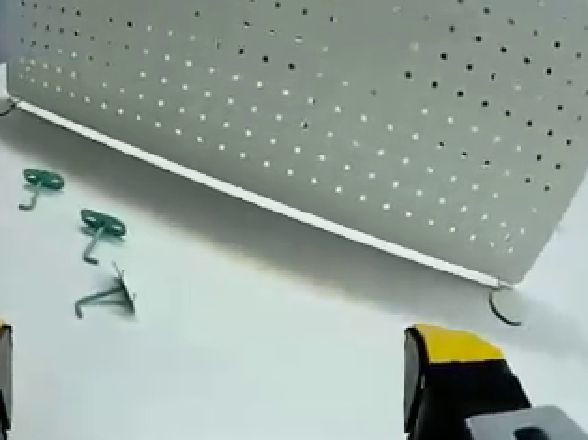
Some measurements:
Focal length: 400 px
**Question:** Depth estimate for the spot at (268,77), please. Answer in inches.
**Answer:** Looks like 13.8 inches.

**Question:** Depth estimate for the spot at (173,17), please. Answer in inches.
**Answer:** Looks like 13.3 inches.

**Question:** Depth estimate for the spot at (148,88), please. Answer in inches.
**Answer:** Looks like 15.1 inches.

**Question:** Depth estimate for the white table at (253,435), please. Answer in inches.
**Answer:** Looks like 8.8 inches.

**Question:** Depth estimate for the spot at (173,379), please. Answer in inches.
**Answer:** Looks like 9.4 inches.

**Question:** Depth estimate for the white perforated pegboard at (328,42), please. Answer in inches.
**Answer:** Looks like 12.7 inches.

